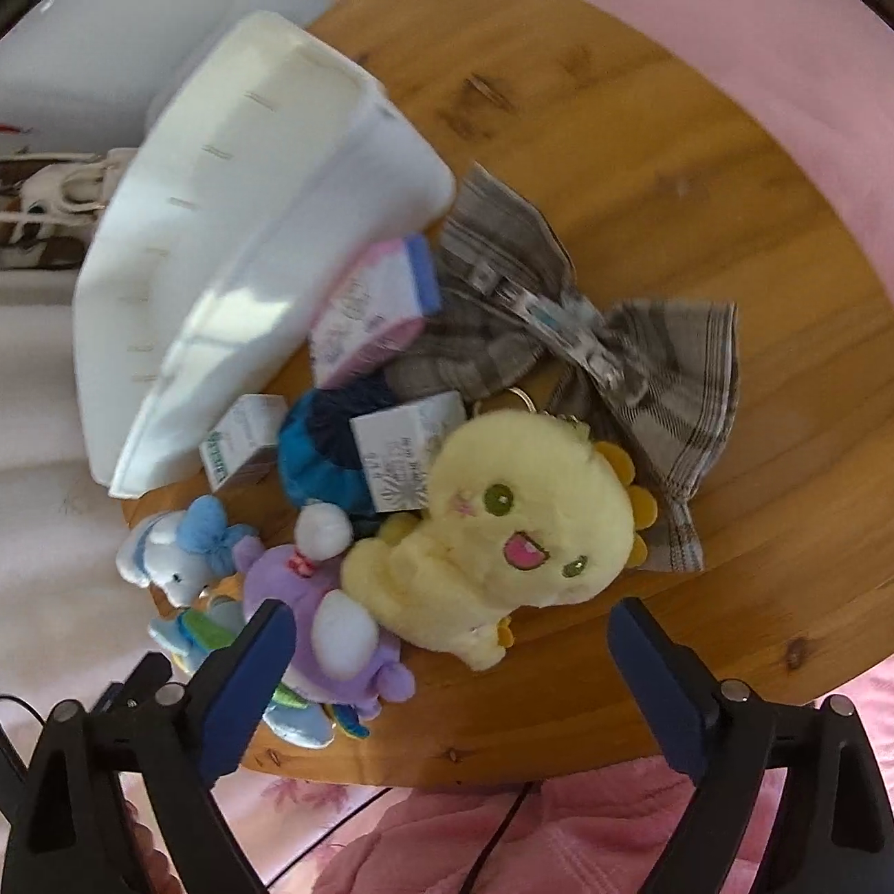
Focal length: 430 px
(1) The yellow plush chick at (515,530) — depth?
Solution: 13 centimeters
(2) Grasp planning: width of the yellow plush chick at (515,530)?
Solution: 6 centimeters
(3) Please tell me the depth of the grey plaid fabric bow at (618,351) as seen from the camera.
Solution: 14 centimeters
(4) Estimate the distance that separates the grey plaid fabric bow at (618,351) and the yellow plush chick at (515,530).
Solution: 8 centimeters
